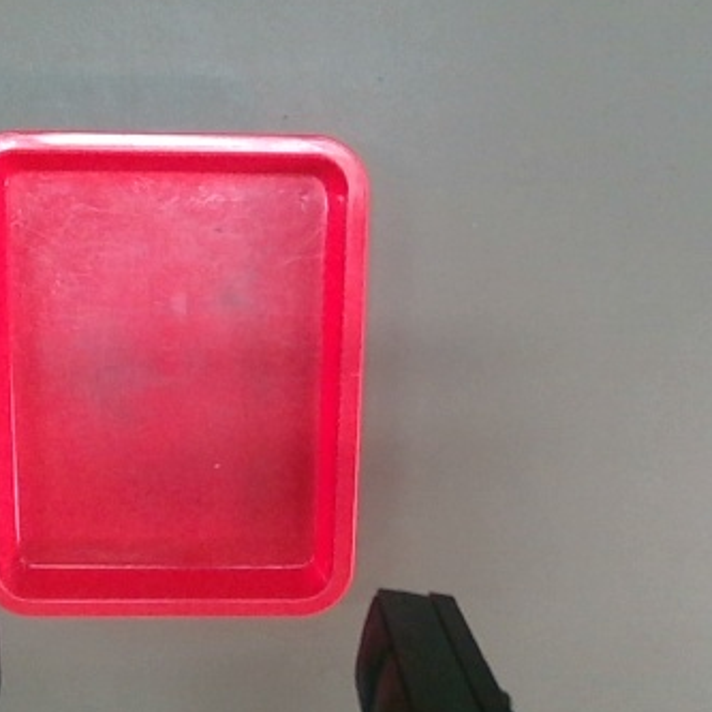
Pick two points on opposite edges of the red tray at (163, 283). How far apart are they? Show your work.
Physical size ≈ 33.0 cm
Edge pixels: (164, 135), (164, 614)
Apparent size = 614 - 135 = 479 px
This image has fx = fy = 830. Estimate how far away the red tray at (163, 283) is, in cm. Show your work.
Distance from the camera = focal length * physical size / apparent size = 830 * 33.0 / 479 = 57.2 cm
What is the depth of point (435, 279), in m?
0.576
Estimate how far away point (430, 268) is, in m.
0.574
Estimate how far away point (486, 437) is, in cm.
59.7
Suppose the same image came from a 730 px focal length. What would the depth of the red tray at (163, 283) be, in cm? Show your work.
Distance from the camera = focal length * physical size / apparent size = 730 * 33.0 / 479 = 50.3 cm
